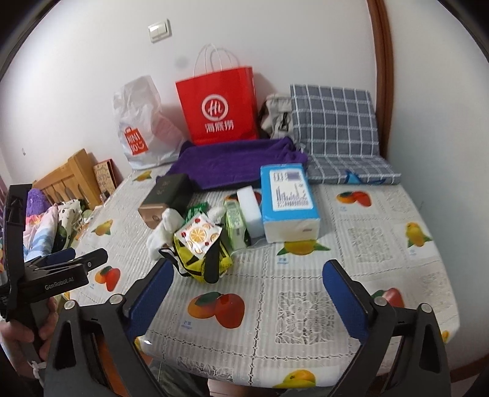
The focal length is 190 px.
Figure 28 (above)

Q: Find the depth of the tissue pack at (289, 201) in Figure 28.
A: 0.298m
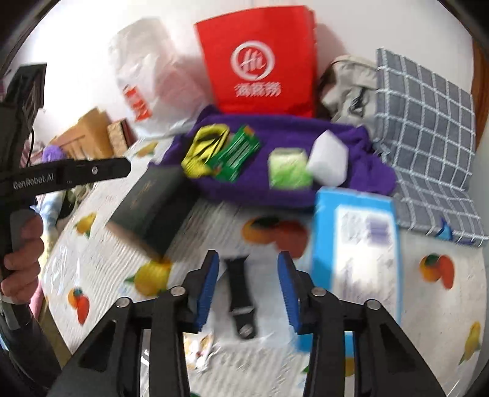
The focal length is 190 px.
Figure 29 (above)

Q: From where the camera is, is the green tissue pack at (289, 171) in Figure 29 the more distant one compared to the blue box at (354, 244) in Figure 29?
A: yes
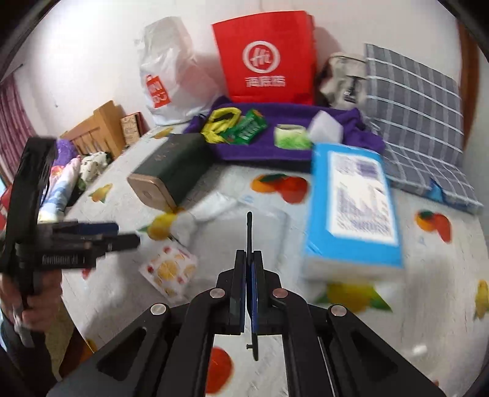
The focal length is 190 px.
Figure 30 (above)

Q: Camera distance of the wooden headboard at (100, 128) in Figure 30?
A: 0.741m
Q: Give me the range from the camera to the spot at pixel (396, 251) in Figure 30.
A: 0.115m
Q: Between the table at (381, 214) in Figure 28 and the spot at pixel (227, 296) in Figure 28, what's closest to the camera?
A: the spot at pixel (227, 296) in Figure 28
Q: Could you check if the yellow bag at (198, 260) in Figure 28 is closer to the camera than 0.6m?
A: yes
